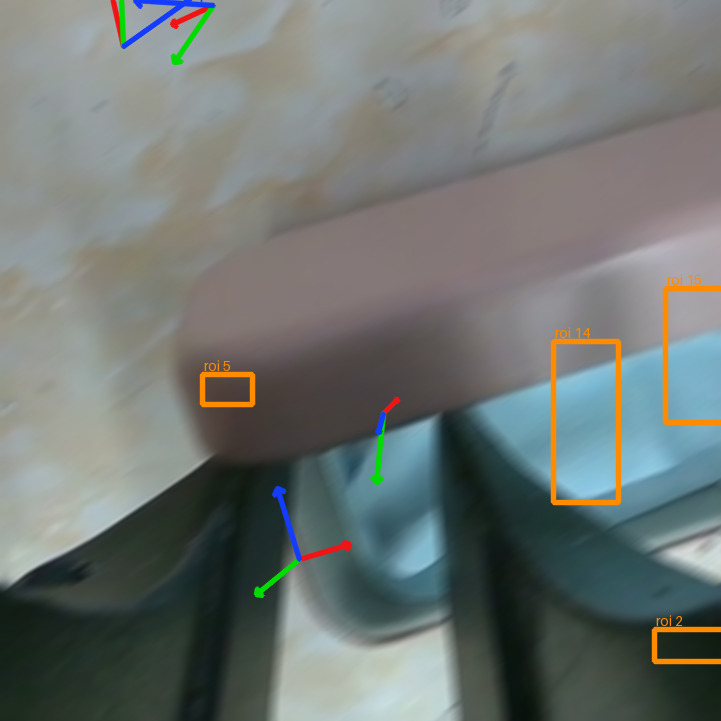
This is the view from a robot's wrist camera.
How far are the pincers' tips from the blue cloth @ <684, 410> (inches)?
2.8 in
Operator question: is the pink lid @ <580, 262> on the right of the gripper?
yep
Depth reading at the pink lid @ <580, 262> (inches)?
3.5 in
